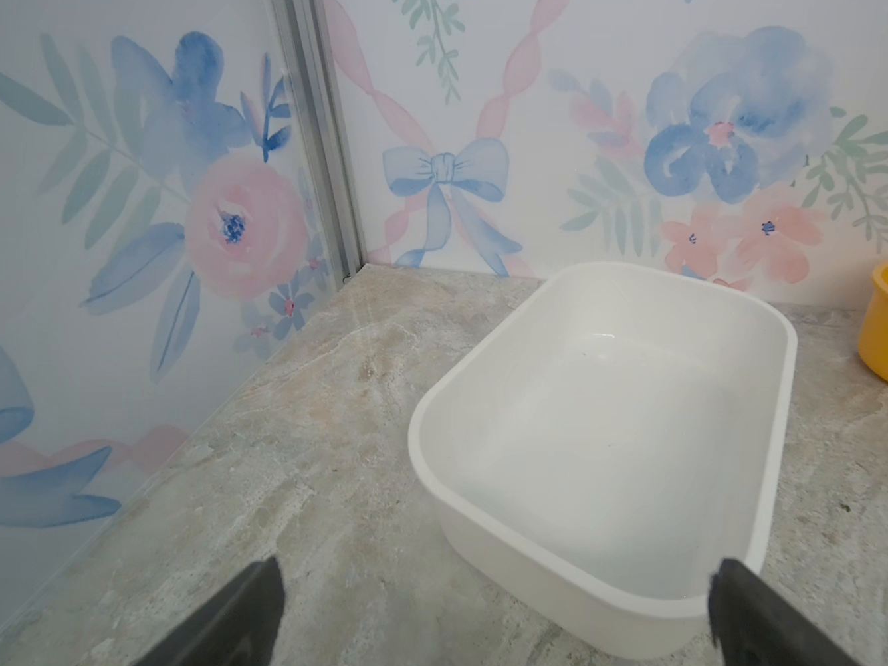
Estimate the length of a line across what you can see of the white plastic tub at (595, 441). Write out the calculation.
Actual size ≈ 18.3 cm
Edge pixels: (504, 320), (759, 569)
Size in the image = √((759 − 504)² + (569 − 320)²) = 356 px
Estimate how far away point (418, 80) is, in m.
0.450
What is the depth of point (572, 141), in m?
0.443
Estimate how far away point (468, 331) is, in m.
0.408
